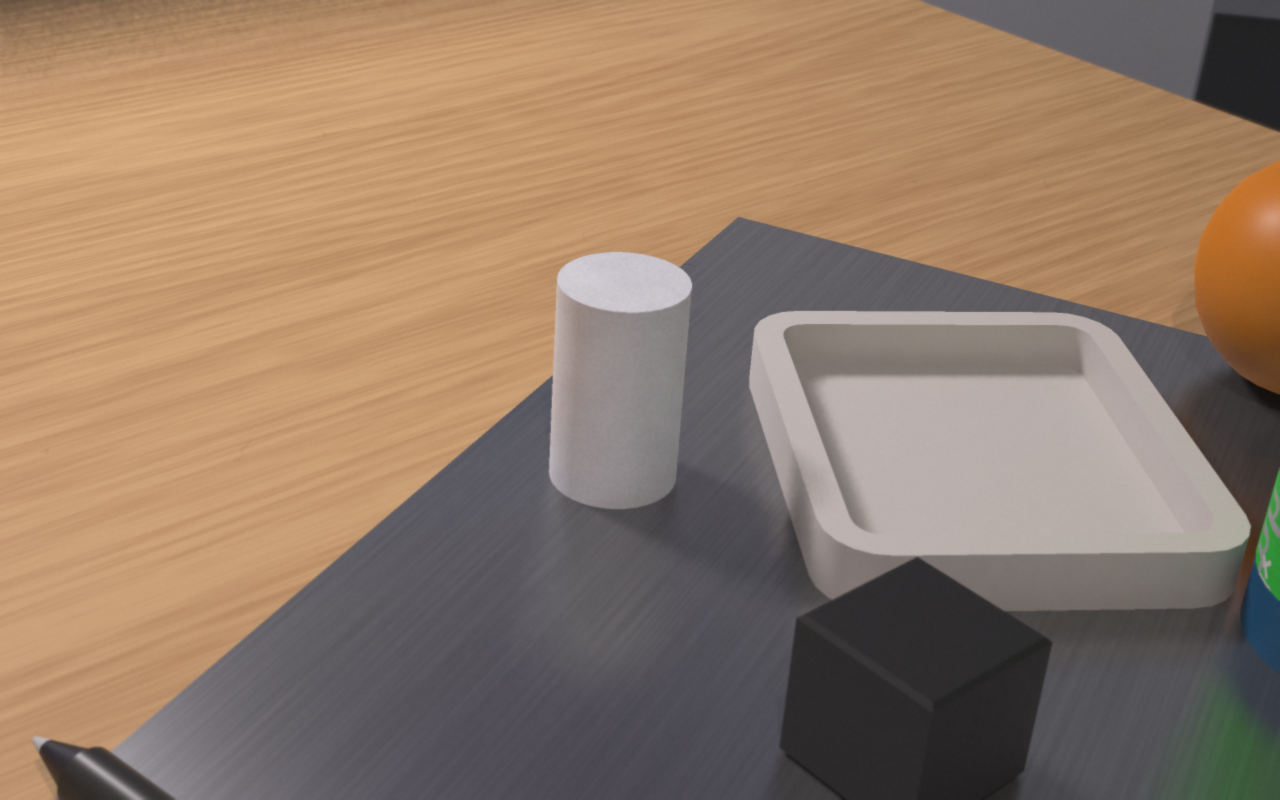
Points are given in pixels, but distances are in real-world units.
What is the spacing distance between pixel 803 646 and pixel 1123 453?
14.6 cm

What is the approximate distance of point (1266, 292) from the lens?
0.435 m

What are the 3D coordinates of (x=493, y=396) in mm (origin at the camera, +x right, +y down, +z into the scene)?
(-37, -1, 447)

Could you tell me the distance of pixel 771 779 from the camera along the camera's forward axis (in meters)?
0.327

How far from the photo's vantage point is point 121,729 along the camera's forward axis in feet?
1.088

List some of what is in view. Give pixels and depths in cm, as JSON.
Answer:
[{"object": "cylinder", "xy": [618, 378], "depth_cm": 38.4}, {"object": "tray", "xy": [990, 460], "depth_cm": 42.4}]

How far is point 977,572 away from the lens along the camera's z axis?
37.0cm

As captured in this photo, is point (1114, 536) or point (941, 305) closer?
point (1114, 536)

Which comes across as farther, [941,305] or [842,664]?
[941,305]

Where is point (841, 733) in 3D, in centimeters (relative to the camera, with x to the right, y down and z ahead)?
(3.6, 6.0, 31.7)

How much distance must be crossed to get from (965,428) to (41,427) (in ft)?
0.731

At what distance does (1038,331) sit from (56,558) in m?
0.249

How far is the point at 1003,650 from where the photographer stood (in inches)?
12.25

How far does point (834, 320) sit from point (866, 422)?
34mm

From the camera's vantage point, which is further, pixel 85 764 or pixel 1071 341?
pixel 1071 341

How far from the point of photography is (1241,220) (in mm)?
444

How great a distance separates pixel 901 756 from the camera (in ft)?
1.005

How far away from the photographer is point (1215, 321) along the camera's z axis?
0.453 m
